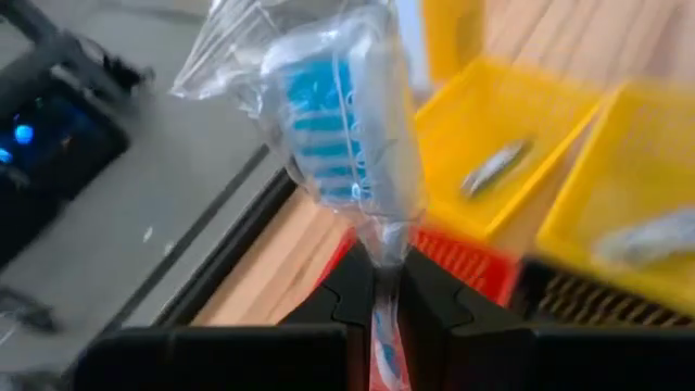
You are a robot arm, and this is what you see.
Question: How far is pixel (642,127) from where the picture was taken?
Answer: 0.267 m

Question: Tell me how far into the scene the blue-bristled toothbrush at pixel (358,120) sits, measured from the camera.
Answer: 0.077 m

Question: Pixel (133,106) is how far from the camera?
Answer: 2.247 m

